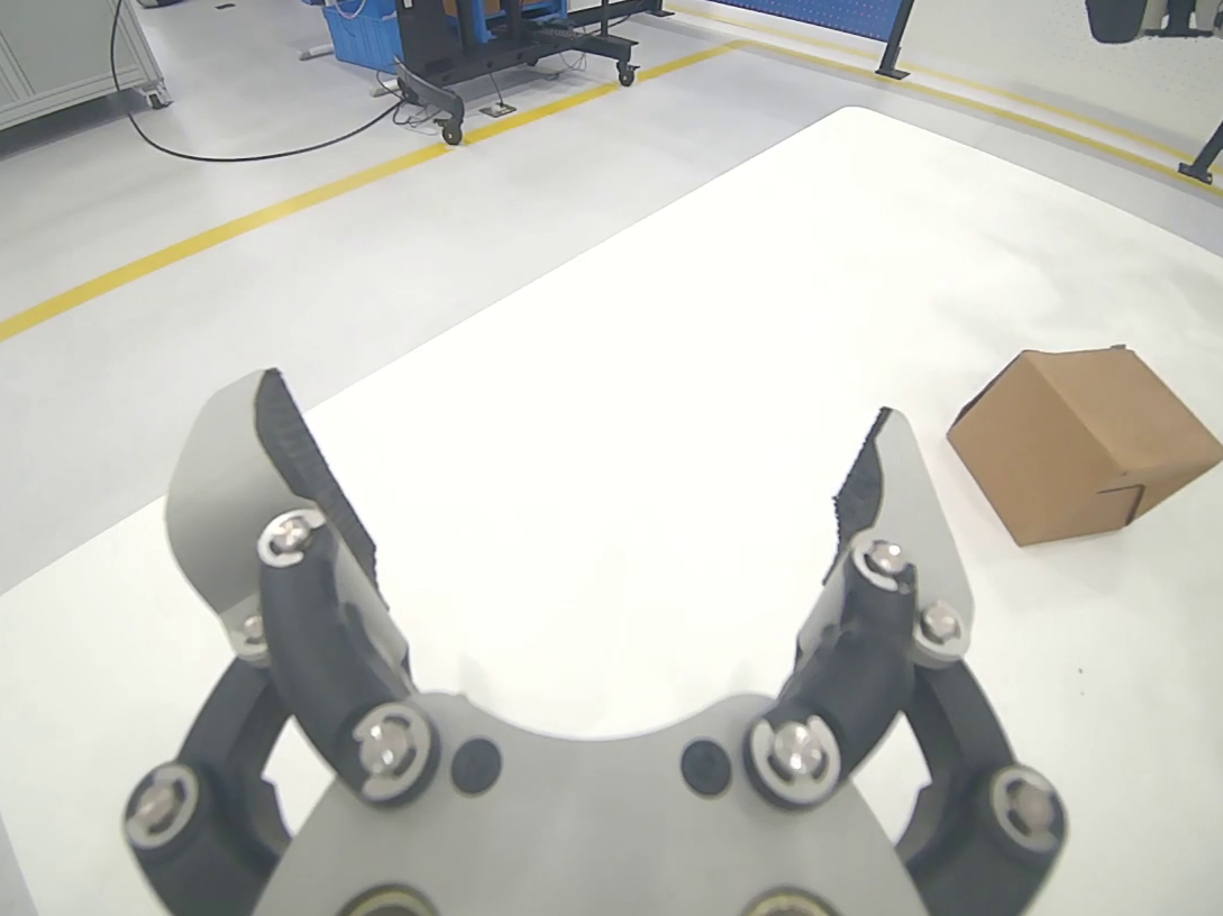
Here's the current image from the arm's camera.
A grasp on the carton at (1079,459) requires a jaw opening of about 11cm.
